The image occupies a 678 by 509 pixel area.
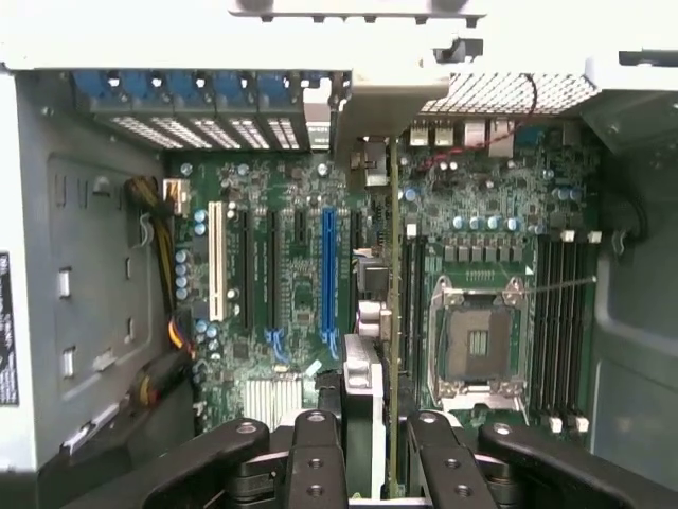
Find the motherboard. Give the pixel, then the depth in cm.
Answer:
(287, 319), 31.6 cm

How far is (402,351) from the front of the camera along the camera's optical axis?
12.47 inches

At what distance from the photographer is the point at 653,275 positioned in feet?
0.88

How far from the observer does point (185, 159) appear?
1.005 ft

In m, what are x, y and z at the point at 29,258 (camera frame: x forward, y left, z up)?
(0.170, 0.127, 0.001)

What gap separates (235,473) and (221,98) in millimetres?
166

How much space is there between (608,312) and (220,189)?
12.02 inches

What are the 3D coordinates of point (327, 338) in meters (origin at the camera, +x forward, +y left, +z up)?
(0.310, 0.007, -0.059)

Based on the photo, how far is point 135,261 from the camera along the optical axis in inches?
10.40

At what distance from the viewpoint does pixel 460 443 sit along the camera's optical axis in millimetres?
99

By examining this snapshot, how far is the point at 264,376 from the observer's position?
1.044 feet

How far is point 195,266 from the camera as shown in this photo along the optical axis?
311 millimetres

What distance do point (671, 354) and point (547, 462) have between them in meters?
0.23

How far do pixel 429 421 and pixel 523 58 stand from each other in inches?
5.51

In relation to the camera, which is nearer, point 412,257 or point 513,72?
point 513,72

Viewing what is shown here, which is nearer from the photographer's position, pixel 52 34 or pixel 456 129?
pixel 52 34

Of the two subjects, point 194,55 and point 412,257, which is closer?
point 194,55

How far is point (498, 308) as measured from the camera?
1.044 ft
